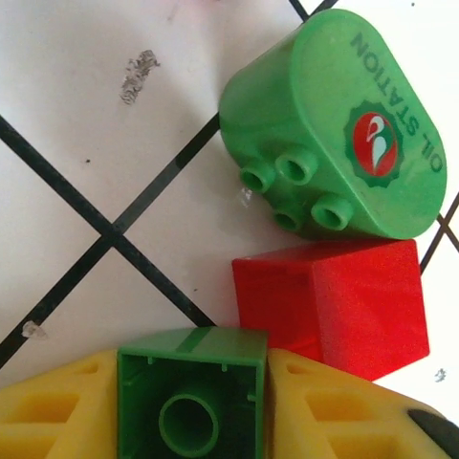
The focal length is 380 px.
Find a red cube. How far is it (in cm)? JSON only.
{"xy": [330, 306], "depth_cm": 8.3}
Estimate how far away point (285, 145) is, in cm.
9.2
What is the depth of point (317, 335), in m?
0.082
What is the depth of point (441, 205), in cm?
10.4
